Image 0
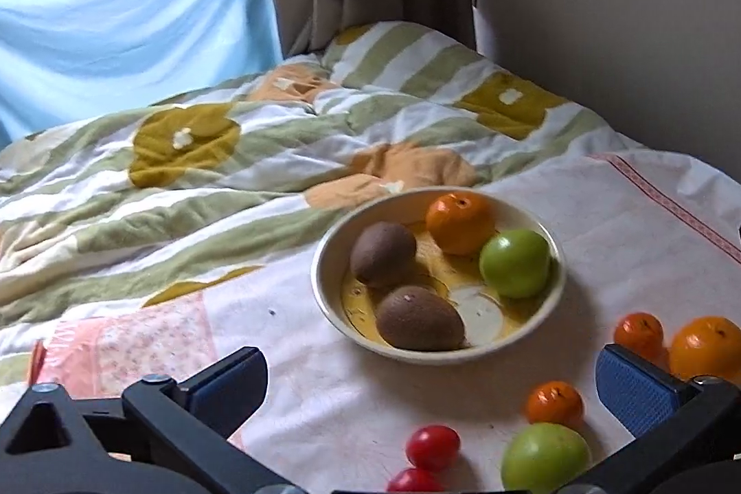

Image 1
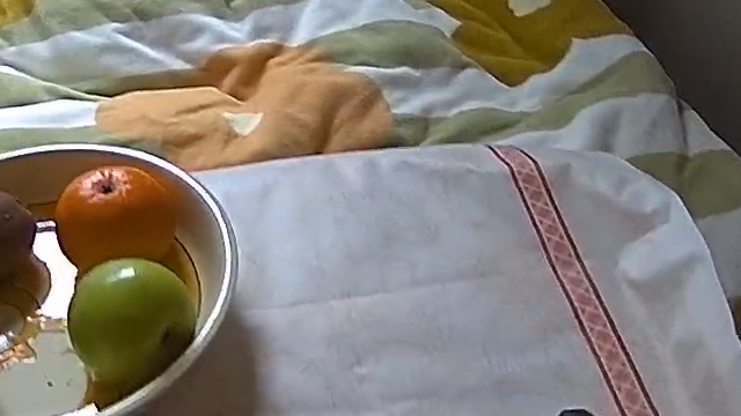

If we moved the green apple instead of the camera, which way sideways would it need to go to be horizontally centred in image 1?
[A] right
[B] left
A
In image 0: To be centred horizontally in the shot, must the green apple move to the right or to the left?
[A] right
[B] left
B
